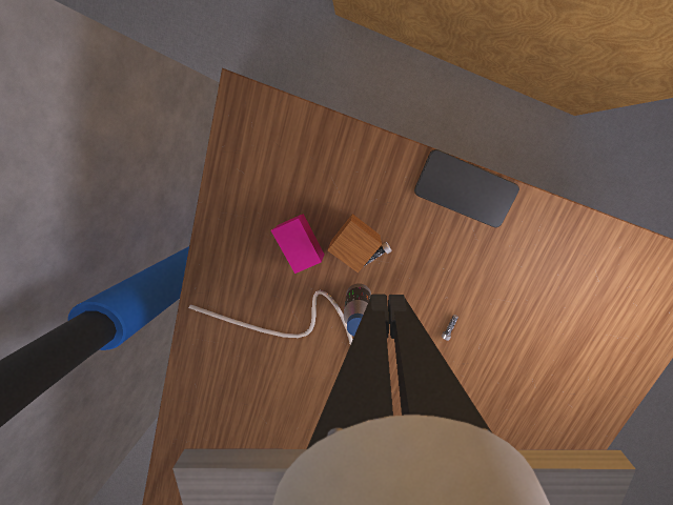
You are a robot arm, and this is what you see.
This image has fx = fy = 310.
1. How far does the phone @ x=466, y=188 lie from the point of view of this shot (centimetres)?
45.1cm.
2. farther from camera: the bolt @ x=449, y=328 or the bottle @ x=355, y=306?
The bolt.
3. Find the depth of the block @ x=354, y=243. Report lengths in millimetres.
445mm.
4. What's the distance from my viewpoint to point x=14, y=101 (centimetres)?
50.3cm.
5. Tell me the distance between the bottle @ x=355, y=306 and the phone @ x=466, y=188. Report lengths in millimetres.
244mm.
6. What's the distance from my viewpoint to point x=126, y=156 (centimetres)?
74.4cm.
